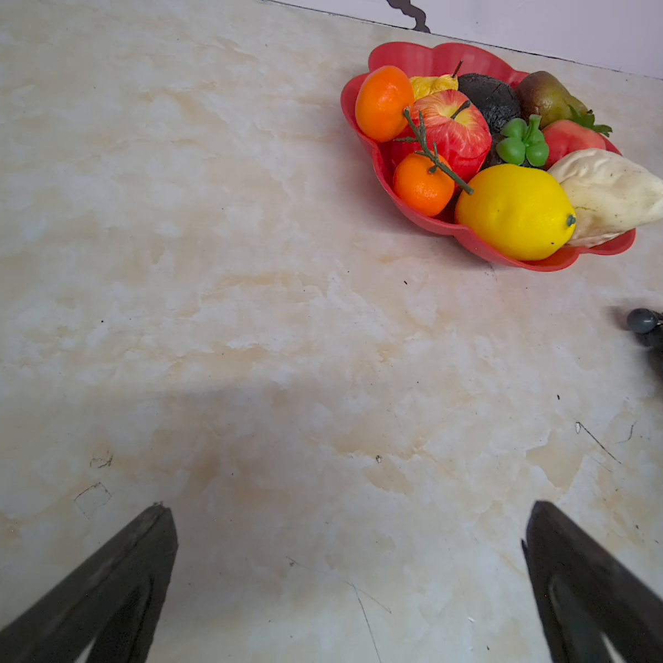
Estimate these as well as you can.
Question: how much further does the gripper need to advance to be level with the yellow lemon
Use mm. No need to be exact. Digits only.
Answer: 178

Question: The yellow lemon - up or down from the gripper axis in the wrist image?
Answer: up

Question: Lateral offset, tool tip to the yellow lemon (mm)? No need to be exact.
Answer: 109 to the right

